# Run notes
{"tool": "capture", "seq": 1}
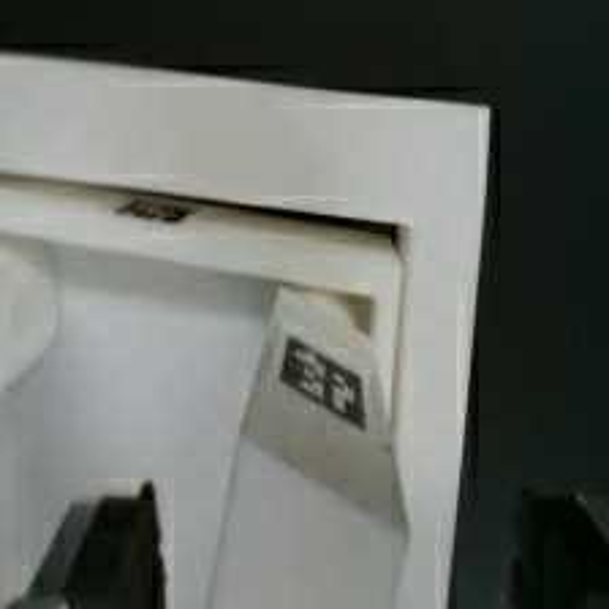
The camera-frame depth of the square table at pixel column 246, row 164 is 13 centimetres.
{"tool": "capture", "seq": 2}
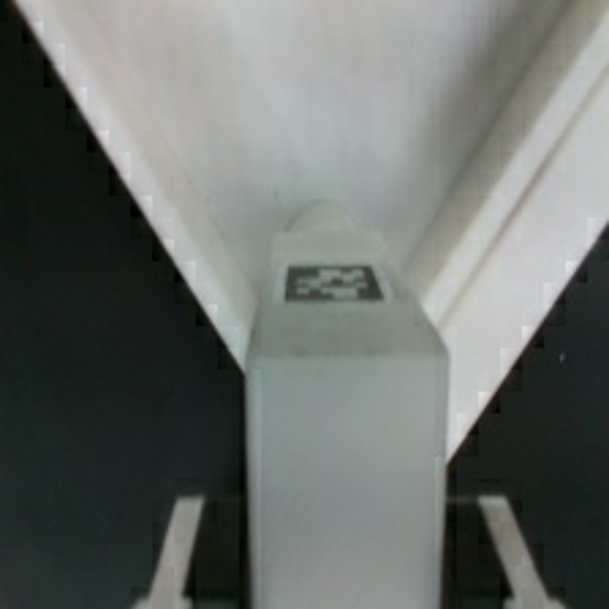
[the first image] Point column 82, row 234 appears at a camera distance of 13 centimetres.
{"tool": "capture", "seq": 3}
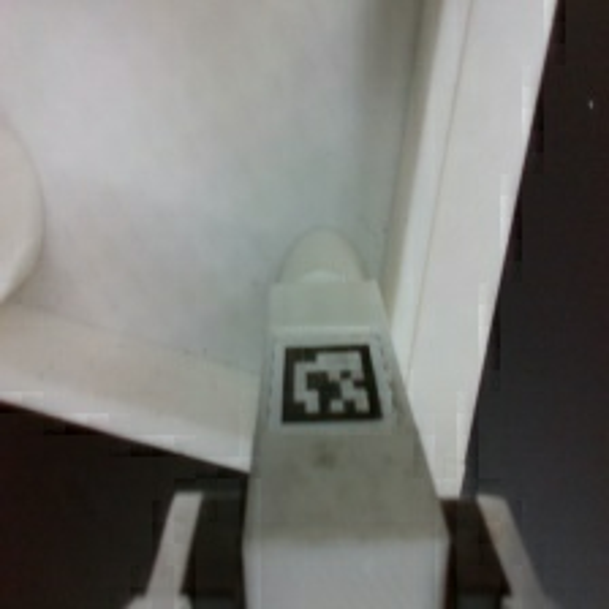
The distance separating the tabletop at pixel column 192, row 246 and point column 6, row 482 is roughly 10 centimetres.
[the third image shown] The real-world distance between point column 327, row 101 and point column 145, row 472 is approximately 11 centimetres.
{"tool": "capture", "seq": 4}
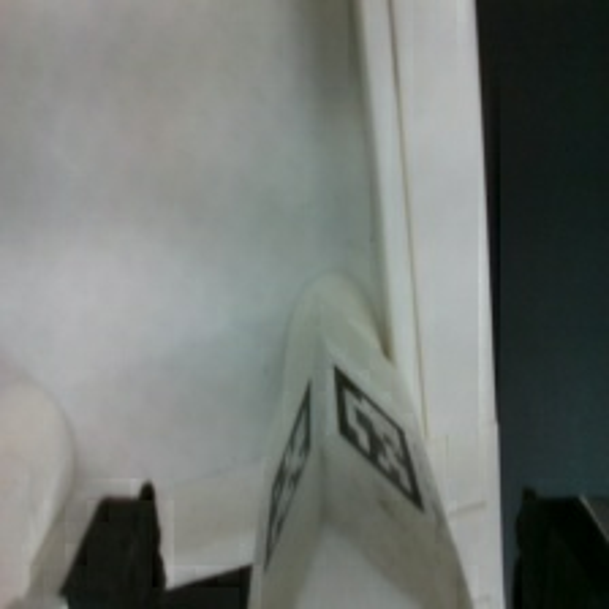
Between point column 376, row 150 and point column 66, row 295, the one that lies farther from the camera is point column 66, row 295.
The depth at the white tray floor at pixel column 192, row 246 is 15 centimetres.
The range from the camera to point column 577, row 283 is 15 centimetres.
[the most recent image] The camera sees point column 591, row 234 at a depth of 15 centimetres.
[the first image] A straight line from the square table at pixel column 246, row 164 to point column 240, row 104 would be 1 centimetre long.
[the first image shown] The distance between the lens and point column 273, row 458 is 8 centimetres.
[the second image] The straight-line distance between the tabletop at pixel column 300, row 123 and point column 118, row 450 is 10 centimetres.
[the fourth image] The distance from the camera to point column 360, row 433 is 9 centimetres.
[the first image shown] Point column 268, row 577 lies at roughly 8 centimetres from the camera.
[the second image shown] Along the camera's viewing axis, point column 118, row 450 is 16 centimetres out.
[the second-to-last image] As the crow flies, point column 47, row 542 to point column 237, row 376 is 10 centimetres.
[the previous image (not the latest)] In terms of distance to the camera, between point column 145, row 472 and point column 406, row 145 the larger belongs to point column 145, row 472.
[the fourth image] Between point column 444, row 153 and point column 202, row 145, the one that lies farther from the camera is point column 202, row 145.
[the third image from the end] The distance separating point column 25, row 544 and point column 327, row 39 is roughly 16 centimetres.
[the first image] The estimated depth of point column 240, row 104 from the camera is 13 centimetres.
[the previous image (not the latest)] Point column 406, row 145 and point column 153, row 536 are 13 centimetres apart.
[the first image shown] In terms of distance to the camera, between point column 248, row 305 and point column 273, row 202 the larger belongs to point column 248, row 305.
